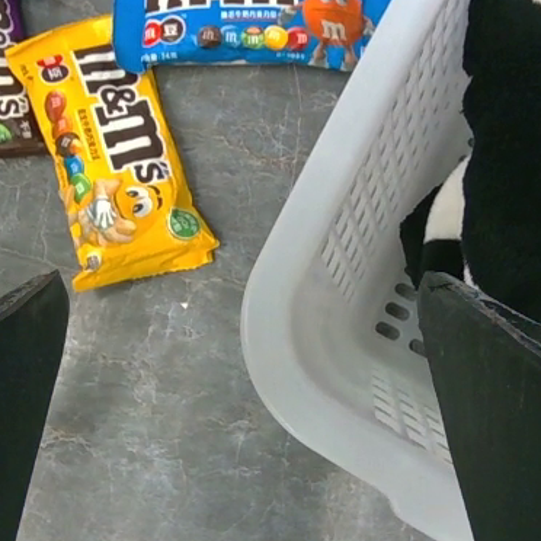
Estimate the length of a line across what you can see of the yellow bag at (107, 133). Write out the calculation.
Physical span ≈ 12.8 cm
Opposite edges: (74, 21), (150, 277)
Span in the image = √((150 - 74)² + (277 - 21)²) = 267 px
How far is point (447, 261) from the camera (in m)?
0.226
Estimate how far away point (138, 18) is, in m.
0.294
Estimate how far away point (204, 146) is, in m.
0.299
